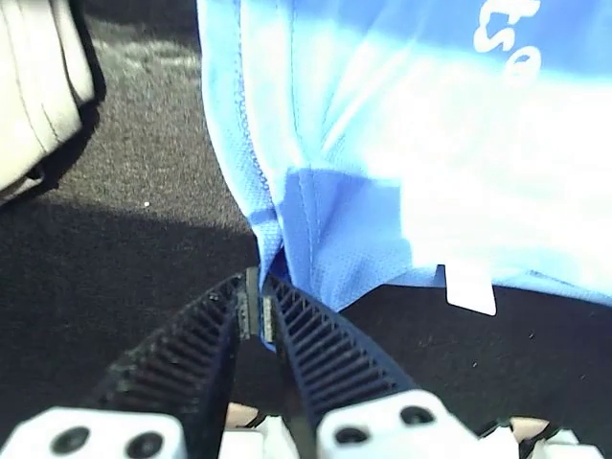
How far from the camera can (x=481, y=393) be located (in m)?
0.266

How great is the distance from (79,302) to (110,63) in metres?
0.124

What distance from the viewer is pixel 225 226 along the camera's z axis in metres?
0.206

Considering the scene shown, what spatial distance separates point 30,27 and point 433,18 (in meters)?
0.149

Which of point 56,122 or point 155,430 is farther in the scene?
point 56,122

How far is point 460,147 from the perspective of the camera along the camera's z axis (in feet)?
0.615

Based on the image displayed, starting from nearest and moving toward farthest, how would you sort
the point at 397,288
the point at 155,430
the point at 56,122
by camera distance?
1. the point at 155,430
2. the point at 56,122
3. the point at 397,288

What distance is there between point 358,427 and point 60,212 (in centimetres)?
18.0

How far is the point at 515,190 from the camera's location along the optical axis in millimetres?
196

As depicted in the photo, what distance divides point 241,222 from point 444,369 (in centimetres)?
14.8

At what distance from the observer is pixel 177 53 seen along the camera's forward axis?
168 millimetres

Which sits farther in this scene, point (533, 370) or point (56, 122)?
point (533, 370)

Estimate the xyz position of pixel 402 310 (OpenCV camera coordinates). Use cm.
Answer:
(5.2, 4.3, 23.5)

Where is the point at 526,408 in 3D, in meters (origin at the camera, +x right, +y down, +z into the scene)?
(0.135, 0.110, 0.274)

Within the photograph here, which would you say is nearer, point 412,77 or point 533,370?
point 412,77

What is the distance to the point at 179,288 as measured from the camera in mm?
222

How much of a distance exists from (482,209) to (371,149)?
58mm

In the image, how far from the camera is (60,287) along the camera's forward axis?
0.220m

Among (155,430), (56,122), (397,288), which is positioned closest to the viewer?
(155,430)

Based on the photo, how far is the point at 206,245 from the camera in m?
0.211

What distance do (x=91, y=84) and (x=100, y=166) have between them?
3.5cm

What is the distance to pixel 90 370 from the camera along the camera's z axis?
9.85 inches

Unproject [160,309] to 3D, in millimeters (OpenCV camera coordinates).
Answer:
(-76, 42, 228)
